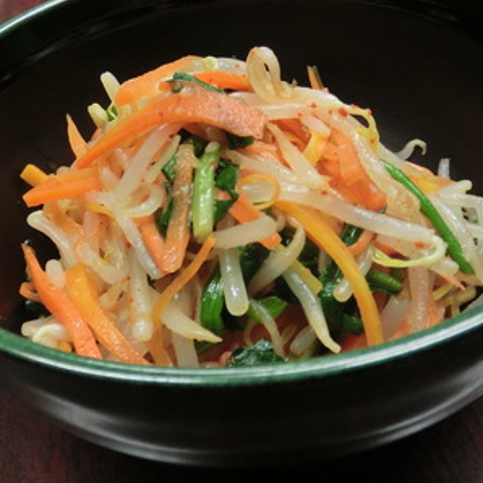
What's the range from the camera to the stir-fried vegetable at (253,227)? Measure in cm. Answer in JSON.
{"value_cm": 21.5}
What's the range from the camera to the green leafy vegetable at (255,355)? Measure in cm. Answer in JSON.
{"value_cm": 20.8}
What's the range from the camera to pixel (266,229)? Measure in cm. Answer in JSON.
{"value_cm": 21.4}
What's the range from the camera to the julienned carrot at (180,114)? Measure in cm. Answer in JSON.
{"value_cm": 22.3}
